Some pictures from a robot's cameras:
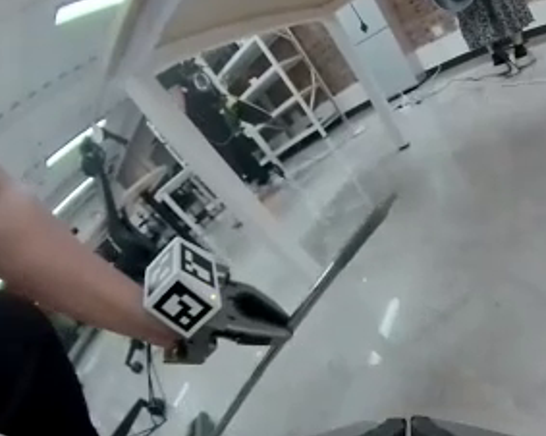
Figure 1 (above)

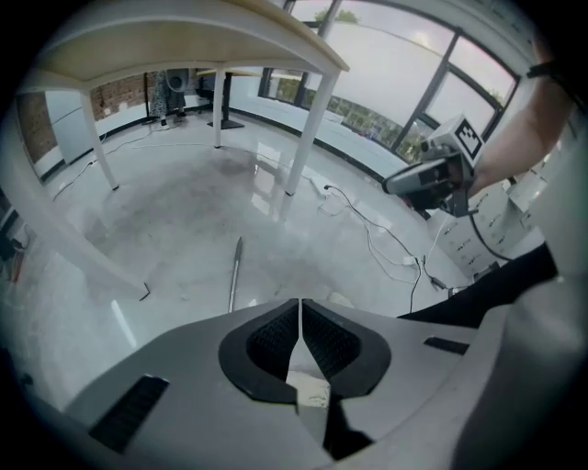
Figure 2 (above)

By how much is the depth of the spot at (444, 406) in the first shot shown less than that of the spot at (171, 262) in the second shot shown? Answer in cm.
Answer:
13.9
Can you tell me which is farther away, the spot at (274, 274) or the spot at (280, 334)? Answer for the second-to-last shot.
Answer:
spot at (274, 274)
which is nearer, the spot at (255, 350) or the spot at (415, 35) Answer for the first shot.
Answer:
spot at (255, 350)
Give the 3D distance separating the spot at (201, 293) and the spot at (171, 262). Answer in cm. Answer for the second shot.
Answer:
18.9
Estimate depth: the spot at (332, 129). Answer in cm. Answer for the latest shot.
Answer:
160.0
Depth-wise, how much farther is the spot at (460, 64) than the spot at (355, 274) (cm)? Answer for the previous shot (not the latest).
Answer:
184.9
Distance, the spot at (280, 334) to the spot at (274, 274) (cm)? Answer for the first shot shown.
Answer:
72.6
